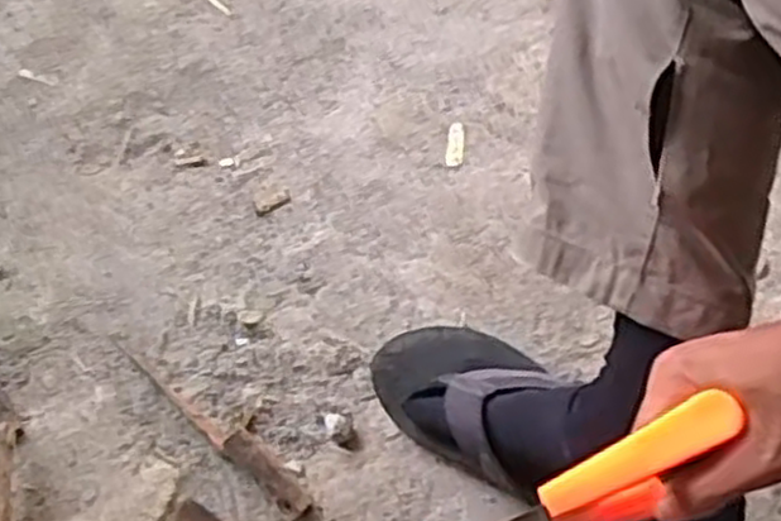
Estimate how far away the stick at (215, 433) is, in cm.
71.2
